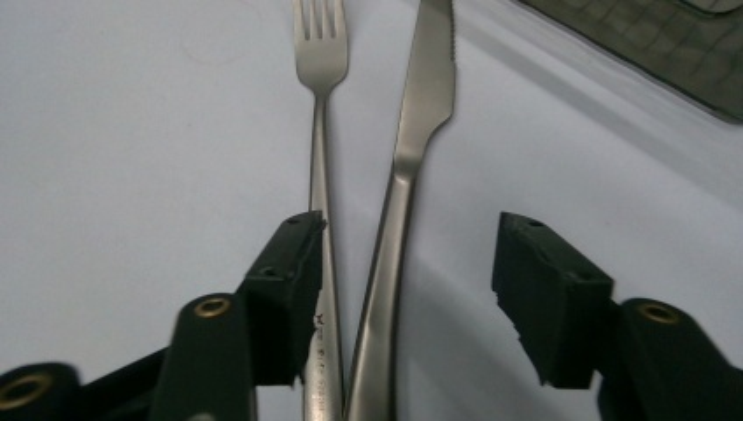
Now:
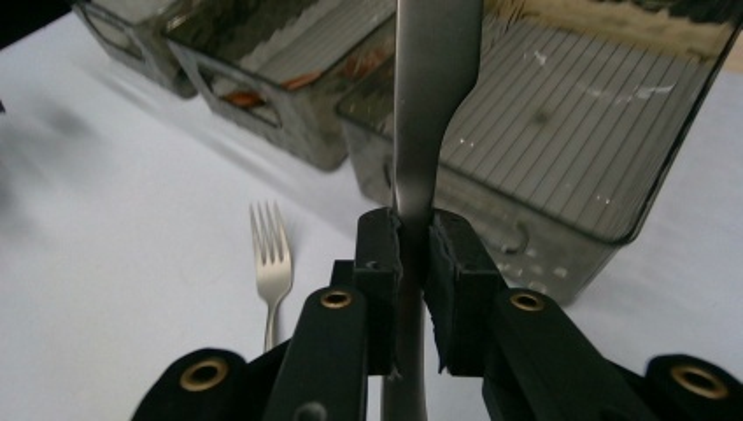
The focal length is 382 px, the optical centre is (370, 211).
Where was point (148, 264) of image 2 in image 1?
[134, 31]
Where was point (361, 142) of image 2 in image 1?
out of view
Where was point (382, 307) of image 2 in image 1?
on the gripper
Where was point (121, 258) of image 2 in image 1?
[94, 22]
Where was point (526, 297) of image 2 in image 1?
on the gripper
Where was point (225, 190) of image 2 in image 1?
out of view
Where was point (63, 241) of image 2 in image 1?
out of view
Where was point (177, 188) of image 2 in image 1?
out of view
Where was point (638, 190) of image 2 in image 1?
out of view
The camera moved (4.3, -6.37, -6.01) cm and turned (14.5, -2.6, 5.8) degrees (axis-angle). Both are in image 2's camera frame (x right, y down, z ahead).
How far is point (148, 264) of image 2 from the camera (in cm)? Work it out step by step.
In image 1: (134, 31)
Lens distortion: small
With the camera's turn undone = (134, 31) rotated by (-14.5, 2.6, -5.8) degrees = (162, 162)
Parallax in y = 162 - 264 = -102 px
Pixels from centre = 162 - 211 = -49 px
Depth = (focal length * move down - pixels from centre * move ahead) / parallax = (382 * (-6.37) - (-49) * (-6.01)) / (-102) = (-2433.34 - 294.49) / (-102) = -2727.83 / (-102) = 26.7 cm
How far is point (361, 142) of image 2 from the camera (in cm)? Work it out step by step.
In image 1: out of view, so can't triangulate
Estimated depth: about 21.0 cm
